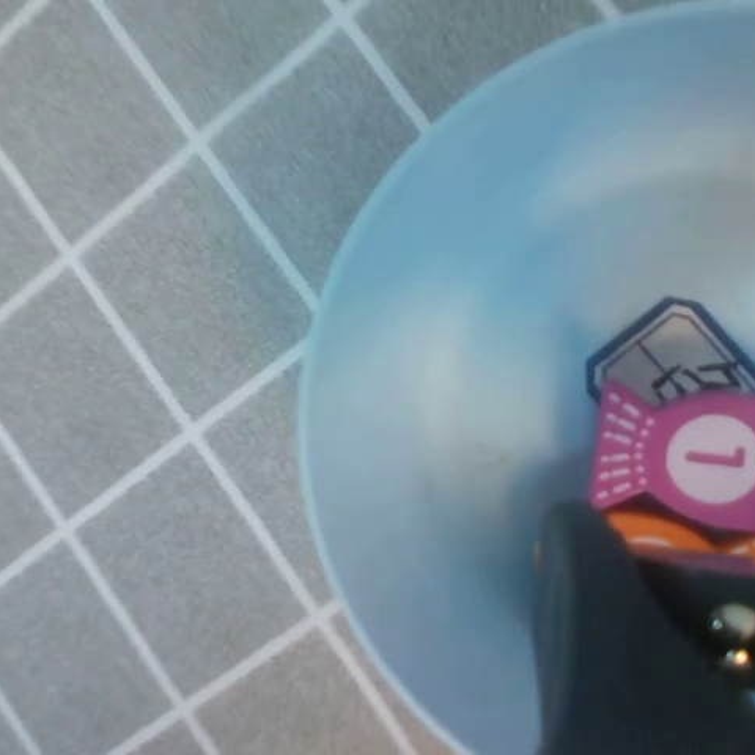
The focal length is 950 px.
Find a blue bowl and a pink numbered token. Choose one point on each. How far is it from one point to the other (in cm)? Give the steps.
Blue bowl: at (661, 156), depth ≈ 17.0 cm
Pink numbered token: at (732, 460), depth ≈ 16.0 cm
Difference in the image plane ≈ 5.4 cm
Depth difference = 17.0 − 16.0 = 1.0 cm
Total distance = √(difference in the image plane² + depth difference²) = √(5.4² + 1.0²) = 5.5 cm
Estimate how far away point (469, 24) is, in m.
0.186
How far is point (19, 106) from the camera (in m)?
0.213
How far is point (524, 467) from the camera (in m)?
0.183
